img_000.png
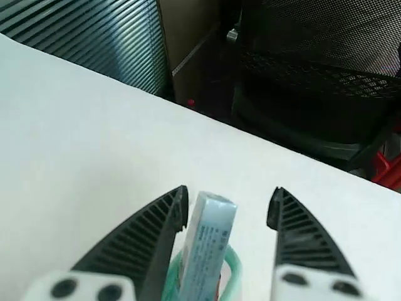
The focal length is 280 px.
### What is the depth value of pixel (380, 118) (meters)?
0.652 m

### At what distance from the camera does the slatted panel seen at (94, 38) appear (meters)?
0.837 m

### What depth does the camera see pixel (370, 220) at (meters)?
0.378 m

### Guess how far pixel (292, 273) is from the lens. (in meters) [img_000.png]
0.080 m

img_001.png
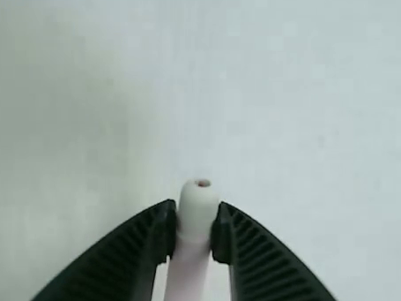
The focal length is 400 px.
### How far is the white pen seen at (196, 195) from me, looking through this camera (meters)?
0.126 m

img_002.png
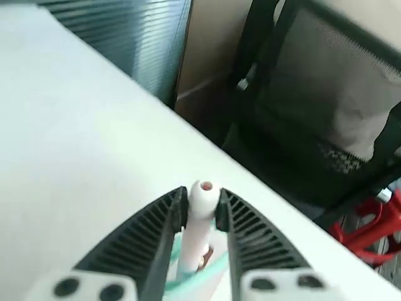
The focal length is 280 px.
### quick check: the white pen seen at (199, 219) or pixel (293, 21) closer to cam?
the white pen seen at (199, 219)

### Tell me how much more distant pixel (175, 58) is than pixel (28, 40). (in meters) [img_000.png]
0.515 m

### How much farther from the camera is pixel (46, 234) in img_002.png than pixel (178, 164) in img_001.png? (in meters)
0.154 m

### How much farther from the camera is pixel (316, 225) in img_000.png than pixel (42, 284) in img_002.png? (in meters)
0.033 m

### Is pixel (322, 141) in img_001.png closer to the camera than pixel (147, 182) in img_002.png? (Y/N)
Y

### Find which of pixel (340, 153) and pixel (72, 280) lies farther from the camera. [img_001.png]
pixel (340, 153)

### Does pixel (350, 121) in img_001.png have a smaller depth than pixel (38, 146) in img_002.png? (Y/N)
Y

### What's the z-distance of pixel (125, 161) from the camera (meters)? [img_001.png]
0.181 m

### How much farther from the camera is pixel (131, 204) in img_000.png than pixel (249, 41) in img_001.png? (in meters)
0.191 m

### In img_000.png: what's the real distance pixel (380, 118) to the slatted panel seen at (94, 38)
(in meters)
0.796 m

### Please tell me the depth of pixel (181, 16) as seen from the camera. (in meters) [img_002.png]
1.028 m

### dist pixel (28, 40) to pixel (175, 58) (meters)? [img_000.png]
0.601 m

